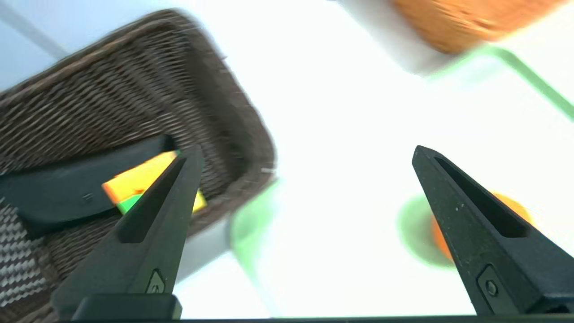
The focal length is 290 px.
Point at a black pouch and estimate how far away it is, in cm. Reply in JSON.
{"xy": [67, 188], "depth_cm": 28.1}
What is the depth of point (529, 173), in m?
0.298
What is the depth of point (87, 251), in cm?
31.1
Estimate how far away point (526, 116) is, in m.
0.315
